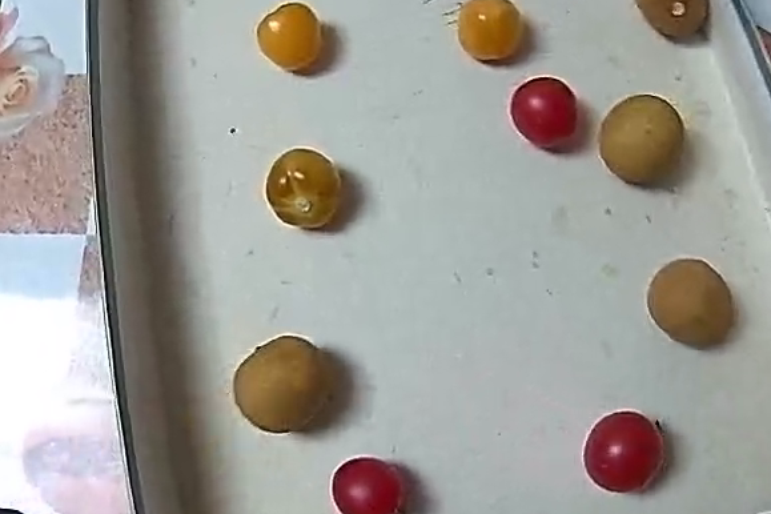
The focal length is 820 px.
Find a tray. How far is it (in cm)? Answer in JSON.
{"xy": [470, 292], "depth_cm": 24.9}
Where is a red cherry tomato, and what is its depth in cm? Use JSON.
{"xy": [626, 449], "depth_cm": 21.7}
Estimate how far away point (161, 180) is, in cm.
26.9
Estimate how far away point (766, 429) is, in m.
0.23
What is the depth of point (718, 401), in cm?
23.4
